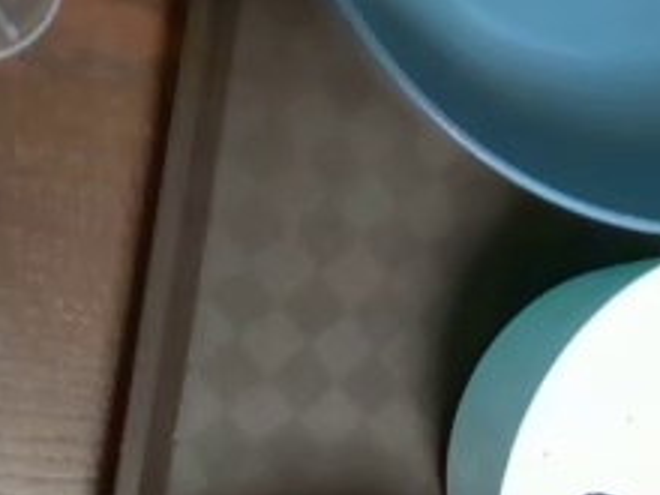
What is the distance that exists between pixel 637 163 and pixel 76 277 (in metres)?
0.13

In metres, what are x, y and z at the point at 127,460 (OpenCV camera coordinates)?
(-0.046, 0.048, 0.220)

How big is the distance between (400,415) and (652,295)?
6.6 cm

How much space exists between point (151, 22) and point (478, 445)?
121mm

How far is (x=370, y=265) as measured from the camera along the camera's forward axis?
0.785 ft

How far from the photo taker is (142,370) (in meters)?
0.22

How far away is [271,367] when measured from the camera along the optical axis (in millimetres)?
232

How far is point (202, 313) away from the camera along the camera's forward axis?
22.4 cm

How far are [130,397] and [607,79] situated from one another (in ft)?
0.47

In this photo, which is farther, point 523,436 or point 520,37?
point 520,37

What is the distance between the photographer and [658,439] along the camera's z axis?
0.26m

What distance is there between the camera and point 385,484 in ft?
0.81

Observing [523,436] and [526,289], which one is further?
[526,289]

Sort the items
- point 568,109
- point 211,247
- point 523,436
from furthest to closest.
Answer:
point 568,109 > point 211,247 > point 523,436

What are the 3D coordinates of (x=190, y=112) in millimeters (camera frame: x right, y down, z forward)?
(-32, -31, 219)

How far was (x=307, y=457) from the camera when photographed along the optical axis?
237 mm

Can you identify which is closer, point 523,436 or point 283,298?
point 523,436

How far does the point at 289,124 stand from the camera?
0.23 m

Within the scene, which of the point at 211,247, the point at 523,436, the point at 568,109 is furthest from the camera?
the point at 568,109

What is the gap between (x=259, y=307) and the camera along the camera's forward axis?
22.9 cm

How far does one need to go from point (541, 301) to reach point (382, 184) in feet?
0.16

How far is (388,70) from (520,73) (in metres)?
0.07

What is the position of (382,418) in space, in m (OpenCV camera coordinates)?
(0.012, 0.042, 0.244)
